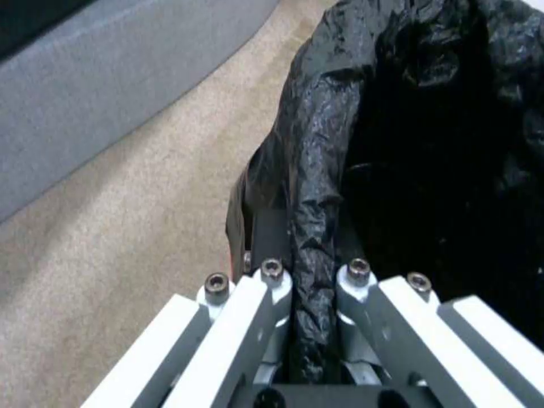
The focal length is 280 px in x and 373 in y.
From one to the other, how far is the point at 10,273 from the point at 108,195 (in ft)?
0.50

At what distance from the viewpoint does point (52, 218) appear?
438 millimetres

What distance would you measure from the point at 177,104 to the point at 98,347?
14.71 inches

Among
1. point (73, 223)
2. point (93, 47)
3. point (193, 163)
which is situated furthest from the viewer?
point (193, 163)

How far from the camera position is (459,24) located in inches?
5.41

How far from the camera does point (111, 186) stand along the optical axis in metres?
0.48

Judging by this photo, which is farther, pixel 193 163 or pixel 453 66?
pixel 193 163

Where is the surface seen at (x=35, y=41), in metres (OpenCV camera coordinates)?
(-0.284, -0.146, 0.329)

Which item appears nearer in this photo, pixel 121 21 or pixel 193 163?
pixel 121 21

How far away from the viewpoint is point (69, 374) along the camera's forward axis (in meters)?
0.36

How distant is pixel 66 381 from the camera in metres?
0.35

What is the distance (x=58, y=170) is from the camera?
1.475 feet

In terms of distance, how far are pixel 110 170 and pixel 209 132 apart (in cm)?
19.1

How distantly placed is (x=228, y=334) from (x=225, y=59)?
664 mm

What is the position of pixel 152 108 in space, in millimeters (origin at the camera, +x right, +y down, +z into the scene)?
(-235, -139, 544)

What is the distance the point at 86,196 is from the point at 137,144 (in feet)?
0.37

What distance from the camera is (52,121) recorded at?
0.40 meters

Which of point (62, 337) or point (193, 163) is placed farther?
point (193, 163)

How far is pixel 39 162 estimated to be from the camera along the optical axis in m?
0.41

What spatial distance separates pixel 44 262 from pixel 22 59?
216 millimetres

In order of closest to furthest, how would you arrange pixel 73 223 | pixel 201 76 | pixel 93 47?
pixel 93 47
pixel 73 223
pixel 201 76

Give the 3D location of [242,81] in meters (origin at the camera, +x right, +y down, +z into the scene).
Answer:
(-0.067, -0.214, 0.653)

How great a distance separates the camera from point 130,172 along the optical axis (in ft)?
1.63
